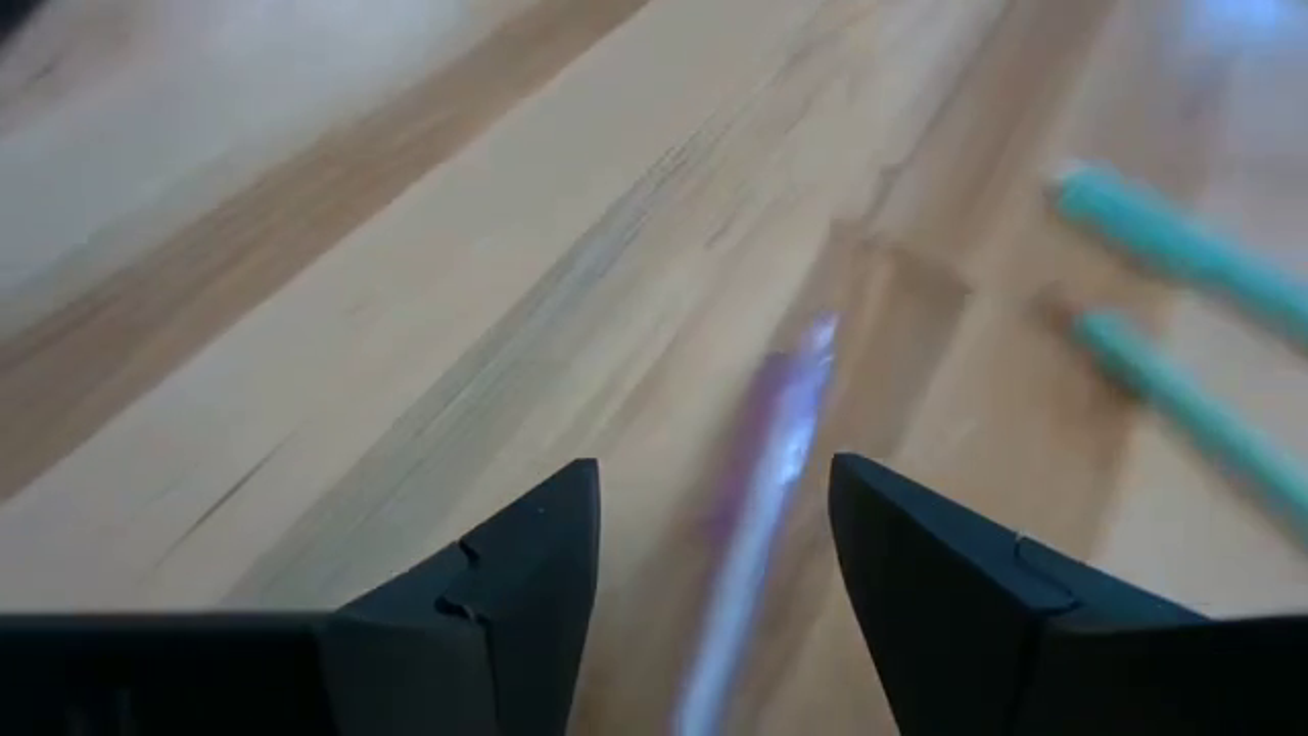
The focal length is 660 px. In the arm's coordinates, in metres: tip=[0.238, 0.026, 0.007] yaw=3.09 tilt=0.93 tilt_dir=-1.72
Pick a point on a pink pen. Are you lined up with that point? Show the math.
Pink pen: pixel (761, 473)
Going straight down, the gripper lands at: (697, 531)
Gap right in the picture ~ 0.013 m
Gap up in the picture ~ 0.013 m
Picture right, in the arm's axes = (cos(yaw), sin(yaw)) = (cos(3.09), sin(3.09)) = (-0.999, 0.052)
Picture up, in the arm's axes = (-sin(yaw), cos(yaw)) = (-0.052, -0.999)
Move = gap right * picture right + gap up * picture up = 0.013 * (-0.999, 0.052) + 0.013 * (-0.052, -0.999) = (-0.014, -0.012) m
Goal = tip + move = (0.238, 0.026) + (-0.014, -0.012) = (0.224, 0.014) m
Distance to move = sqrt((-0.014)**2 + (-0.012)**2) = 0.018 m
Lined up (within 0.02 m)? 0.018 < 0.02, so yes
